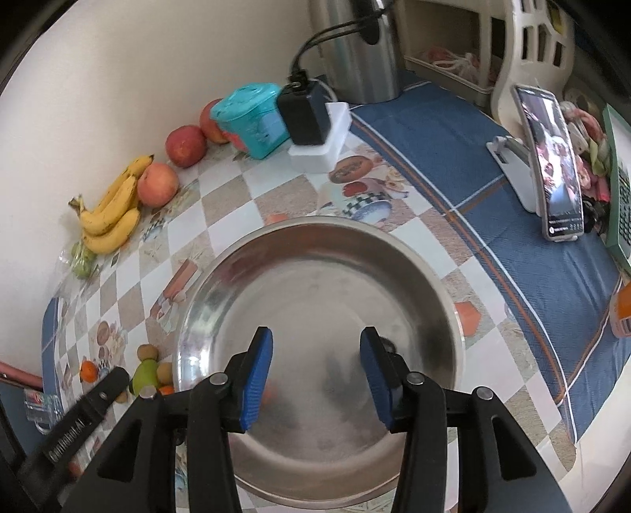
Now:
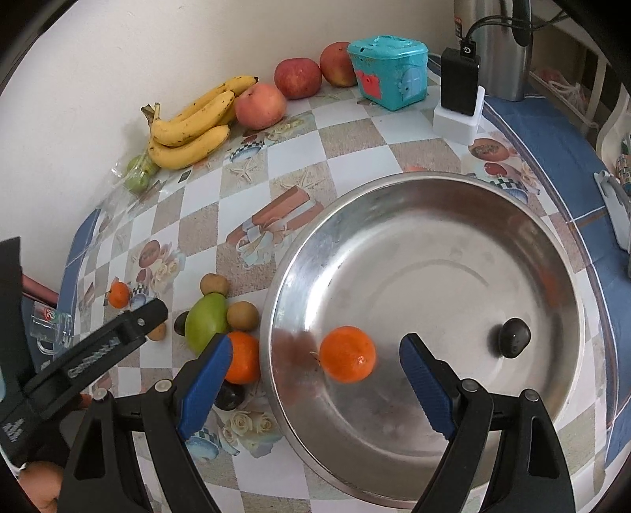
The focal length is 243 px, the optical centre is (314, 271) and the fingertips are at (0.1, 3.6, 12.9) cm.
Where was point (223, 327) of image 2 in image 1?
[157, 384]
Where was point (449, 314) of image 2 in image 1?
[316, 346]
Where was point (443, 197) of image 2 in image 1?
[290, 242]
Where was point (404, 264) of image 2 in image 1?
[271, 309]
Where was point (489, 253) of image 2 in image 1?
[346, 280]
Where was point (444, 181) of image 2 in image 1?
[286, 229]
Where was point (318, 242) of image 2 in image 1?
[200, 307]
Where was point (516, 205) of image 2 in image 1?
[357, 230]
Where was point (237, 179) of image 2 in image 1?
[149, 259]
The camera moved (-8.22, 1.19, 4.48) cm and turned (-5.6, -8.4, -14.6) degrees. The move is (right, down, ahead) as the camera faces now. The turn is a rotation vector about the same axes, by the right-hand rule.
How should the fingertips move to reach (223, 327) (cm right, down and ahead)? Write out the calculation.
In image 1: (157, 384)
Lens distortion: too large to triangulate
Depth: about 18.0 cm
Right of the camera: about -7.2 cm
Down from the camera: about 4.4 cm
From the fingertips = (right, down, depth) - fingertips = (-7.2, 4.4, 18.0) - (0.1, 3.6, 12.9) = (-7.3, 0.8, 5.1) cm
Between the fingers? no
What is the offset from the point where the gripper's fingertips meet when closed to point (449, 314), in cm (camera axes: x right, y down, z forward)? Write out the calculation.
In image 1: (316, 346)
Lens distortion: too large to triangulate
Depth: about 15.3 cm
Right of the camera: about 9.7 cm
Down from the camera: about 3.1 cm
From the fingertips = (right, down, depth) - fingertips = (9.7, 3.1, 15.3) - (0.1, 3.6, 12.9) = (9.6, -0.5, 2.4) cm
Between the fingers? no
